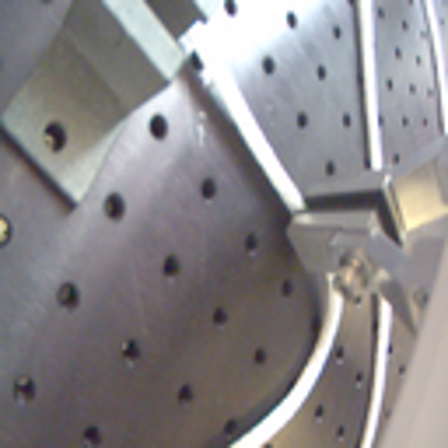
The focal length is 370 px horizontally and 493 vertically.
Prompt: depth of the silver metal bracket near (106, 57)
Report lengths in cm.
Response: About 9.5 centimetres.

